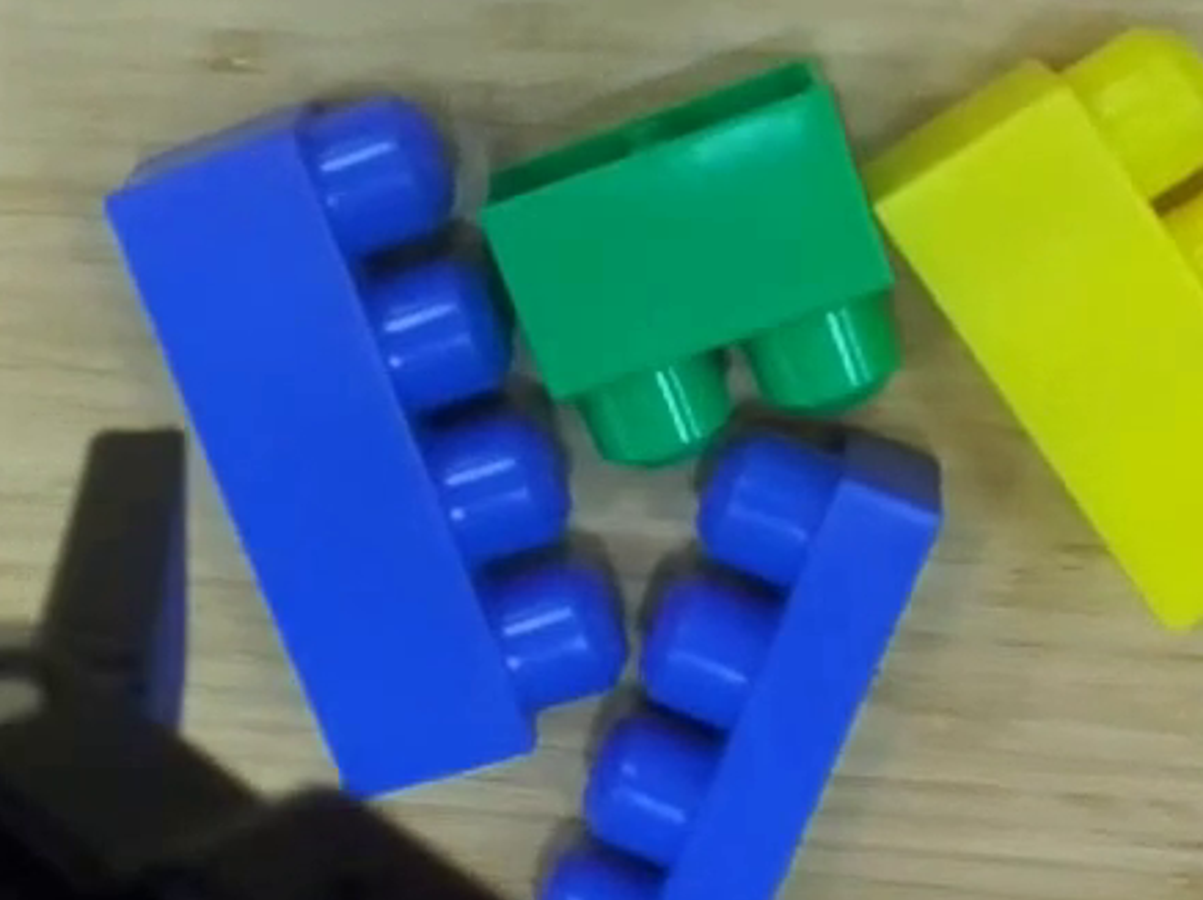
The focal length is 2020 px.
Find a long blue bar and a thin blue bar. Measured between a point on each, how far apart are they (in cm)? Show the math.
Long blue bar: at (328, 455), depth ~ 35.7 cm
Thin blue bar: at (796, 705), depth ~ 36.0 cm
Offset across the image ~ 9.5 cm
Depth offset = 36.0 - 35.7 = 0.3 cm
Total distance = sqrt(offset across the image**2 + depth offset**2) = sqrt(9.5**2 + 0.3**2) = 9.5 cm
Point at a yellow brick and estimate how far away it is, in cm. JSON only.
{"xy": [1113, 342], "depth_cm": 34.0}
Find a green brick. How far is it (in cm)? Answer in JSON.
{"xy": [697, 238], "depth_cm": 34.4}
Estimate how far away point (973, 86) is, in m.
0.368
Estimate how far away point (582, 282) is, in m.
0.348
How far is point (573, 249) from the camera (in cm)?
34.8
